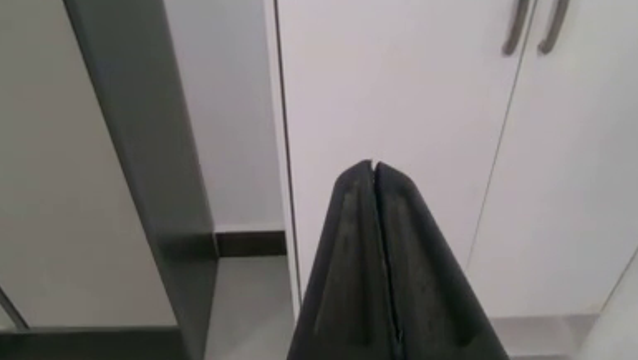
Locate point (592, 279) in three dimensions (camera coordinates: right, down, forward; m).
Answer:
(0.476, 0.174, 0.938)

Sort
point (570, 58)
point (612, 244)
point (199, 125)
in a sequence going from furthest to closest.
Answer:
point (199, 125), point (612, 244), point (570, 58)

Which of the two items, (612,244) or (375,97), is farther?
(612,244)

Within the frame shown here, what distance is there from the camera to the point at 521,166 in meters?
0.75

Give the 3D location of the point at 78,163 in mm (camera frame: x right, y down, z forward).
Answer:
(-309, -20, 711)

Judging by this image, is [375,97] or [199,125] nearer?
[375,97]

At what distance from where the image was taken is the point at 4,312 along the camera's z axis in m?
0.95

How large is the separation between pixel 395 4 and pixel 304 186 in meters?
0.28

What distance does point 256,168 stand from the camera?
1158 millimetres

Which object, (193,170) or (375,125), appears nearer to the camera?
(375,125)

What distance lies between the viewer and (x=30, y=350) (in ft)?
3.52

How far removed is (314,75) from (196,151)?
0.54 metres

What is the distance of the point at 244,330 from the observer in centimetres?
117.0

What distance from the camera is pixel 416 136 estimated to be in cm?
70.0

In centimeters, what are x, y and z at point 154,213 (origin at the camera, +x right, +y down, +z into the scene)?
(-24.6, 5.1, 82.6)

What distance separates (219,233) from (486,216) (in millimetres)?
675

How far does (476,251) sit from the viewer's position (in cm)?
87.3

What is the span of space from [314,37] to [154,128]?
35.6cm

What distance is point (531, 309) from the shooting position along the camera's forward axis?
100.6cm

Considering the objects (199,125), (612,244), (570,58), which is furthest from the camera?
(199,125)

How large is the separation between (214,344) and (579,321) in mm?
749

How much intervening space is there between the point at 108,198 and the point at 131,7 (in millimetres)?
258

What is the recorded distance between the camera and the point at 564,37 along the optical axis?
2.013 ft
